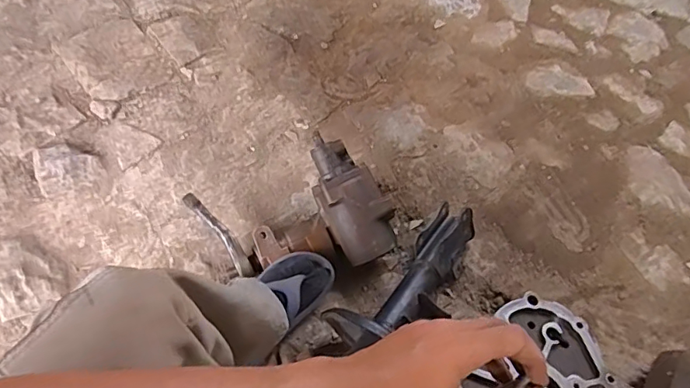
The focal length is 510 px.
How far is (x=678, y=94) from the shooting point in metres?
1.168

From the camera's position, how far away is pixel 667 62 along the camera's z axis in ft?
4.013

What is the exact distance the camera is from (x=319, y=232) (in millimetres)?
882

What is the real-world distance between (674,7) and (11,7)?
1669 mm

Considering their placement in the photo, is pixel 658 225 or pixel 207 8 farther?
pixel 207 8

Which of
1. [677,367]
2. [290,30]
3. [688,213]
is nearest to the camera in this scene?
[677,367]

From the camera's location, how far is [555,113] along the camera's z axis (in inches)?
44.58

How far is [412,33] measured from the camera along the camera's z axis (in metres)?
1.260

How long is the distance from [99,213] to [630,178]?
104.8cm

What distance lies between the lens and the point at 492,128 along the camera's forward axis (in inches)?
43.11

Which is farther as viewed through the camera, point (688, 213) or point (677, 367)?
point (688, 213)

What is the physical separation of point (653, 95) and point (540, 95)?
26.9 cm

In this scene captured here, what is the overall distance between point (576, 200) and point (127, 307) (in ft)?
2.972

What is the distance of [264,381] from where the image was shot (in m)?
0.299

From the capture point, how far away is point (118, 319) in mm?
329

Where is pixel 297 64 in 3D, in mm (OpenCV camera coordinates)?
(-112, -305, 1189)

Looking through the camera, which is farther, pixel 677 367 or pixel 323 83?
pixel 323 83

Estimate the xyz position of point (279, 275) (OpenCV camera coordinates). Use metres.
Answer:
(-0.106, 0.132, 0.814)

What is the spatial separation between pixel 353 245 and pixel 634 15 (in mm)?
1044

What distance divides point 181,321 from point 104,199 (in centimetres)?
69.0

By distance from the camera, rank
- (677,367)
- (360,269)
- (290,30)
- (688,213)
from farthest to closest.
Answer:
(290,30) > (688,213) > (360,269) > (677,367)

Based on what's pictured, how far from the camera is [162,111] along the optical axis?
1.081 meters

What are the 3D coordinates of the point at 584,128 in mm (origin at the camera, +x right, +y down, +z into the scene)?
(532, -146, 1118)
